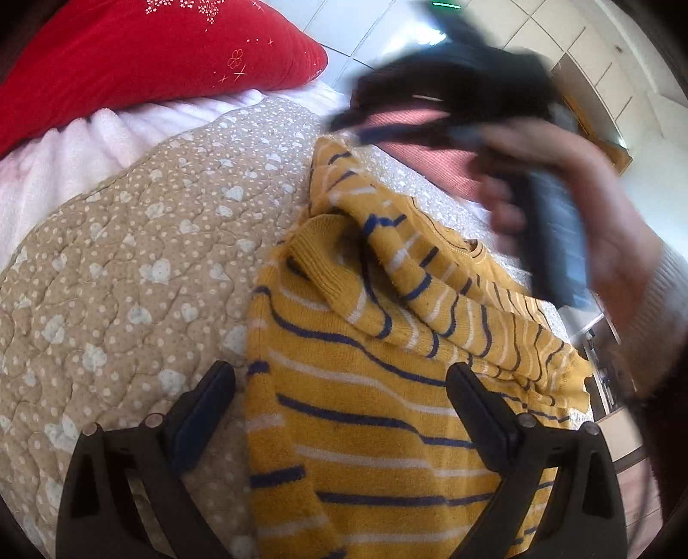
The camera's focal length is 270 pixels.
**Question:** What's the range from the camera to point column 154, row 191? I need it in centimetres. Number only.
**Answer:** 14.8

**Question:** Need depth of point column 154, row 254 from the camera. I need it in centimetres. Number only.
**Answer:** 12.5

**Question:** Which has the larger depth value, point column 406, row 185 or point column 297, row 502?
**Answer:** point column 406, row 185

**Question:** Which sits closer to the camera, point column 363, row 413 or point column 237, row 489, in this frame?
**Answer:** point column 237, row 489

